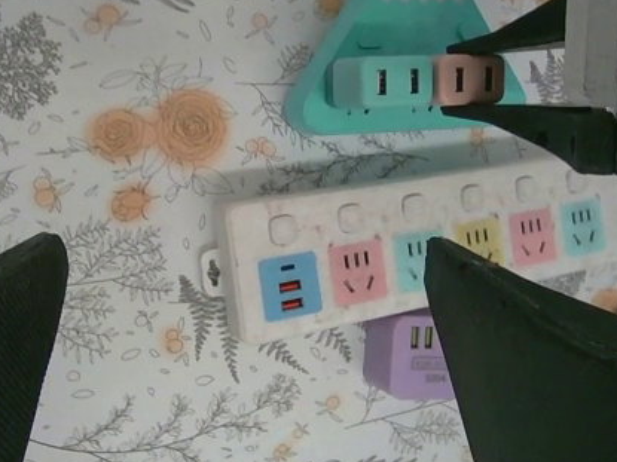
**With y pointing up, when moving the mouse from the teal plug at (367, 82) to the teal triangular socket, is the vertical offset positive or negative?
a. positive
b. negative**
a.

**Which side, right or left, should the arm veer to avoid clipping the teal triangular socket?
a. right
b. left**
b.

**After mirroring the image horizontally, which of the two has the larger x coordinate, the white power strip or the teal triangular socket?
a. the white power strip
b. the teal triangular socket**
a.

